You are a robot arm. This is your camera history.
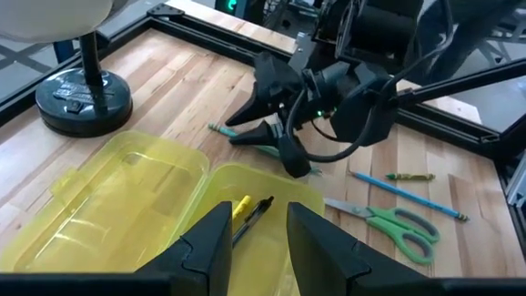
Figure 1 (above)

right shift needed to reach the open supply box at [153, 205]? No.
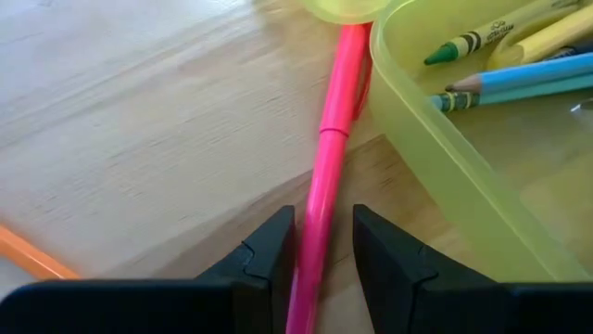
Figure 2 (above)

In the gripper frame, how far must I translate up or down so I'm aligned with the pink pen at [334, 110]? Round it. Up 4 centimeters.
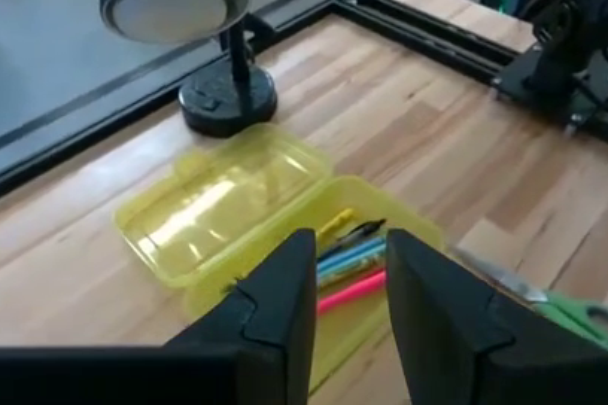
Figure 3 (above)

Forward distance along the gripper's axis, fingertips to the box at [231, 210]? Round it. Around 39 centimeters.
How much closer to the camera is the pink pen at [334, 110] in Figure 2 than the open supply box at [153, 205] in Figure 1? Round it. 25 centimeters.
